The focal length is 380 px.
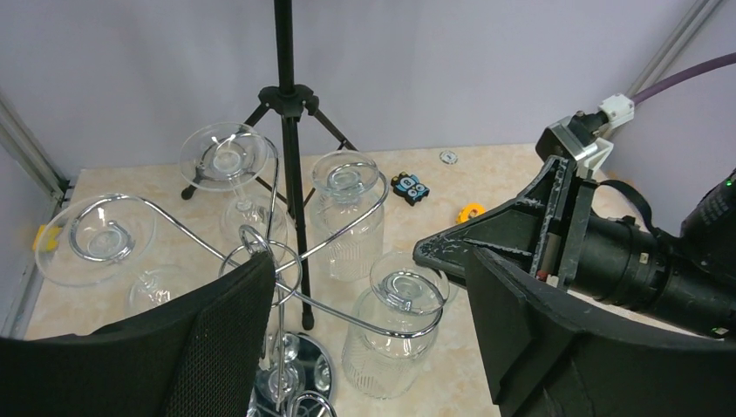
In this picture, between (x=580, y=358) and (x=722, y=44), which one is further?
(x=722, y=44)

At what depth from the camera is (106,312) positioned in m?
0.55

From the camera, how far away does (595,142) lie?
0.28 metres

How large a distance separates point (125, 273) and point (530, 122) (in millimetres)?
858

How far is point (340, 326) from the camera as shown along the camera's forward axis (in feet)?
1.89

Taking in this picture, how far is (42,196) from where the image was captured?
0.68 m

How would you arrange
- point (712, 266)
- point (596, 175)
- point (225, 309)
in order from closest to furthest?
point (225, 309), point (712, 266), point (596, 175)

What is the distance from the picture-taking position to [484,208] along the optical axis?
76.6 cm

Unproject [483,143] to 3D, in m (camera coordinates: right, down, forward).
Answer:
(0.275, -0.154, 0.888)

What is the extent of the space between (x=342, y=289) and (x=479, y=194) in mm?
360

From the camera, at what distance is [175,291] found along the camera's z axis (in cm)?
58.0

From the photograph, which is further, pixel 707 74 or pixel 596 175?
pixel 596 175

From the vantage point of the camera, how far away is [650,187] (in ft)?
2.75

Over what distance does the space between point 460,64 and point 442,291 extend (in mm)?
568

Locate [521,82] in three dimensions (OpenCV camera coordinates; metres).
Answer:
(0.316, -0.260, 0.767)

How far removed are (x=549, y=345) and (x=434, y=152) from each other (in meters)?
0.80

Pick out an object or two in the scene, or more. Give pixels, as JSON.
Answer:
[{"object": "small orange ring", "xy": [471, 211]}]

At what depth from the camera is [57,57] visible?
0.55m
